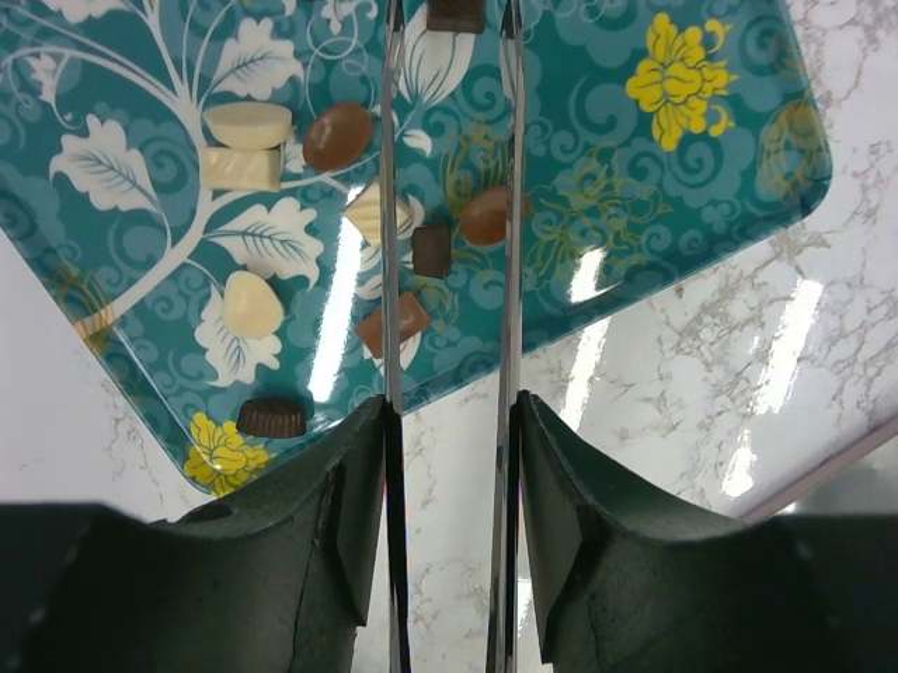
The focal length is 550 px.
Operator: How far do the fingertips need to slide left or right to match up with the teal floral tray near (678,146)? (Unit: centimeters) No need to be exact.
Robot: 11 centimeters right, roughly.
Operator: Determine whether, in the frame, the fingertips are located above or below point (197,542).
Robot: The fingertips appear above point (197,542) in the frame.
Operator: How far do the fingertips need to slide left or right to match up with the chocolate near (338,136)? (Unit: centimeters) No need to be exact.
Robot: 5 centimeters left, roughly.
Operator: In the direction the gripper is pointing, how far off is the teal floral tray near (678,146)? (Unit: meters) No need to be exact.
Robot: 0.17 meters forward.
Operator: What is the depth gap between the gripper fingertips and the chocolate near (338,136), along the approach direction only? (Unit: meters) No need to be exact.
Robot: It's 0.15 meters.
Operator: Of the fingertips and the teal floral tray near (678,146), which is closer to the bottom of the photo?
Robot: The fingertips are nearer the bottom of the photo than the teal floral tray near (678,146).
